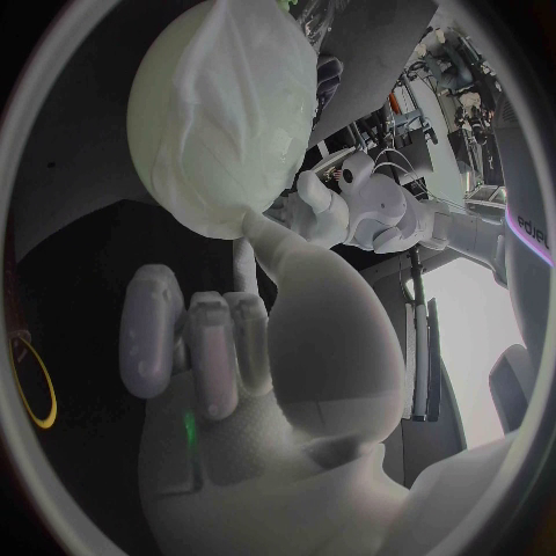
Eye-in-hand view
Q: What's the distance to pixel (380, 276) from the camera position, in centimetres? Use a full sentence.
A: Pixel (380, 276) is at a depth of 221.2 centimetres.
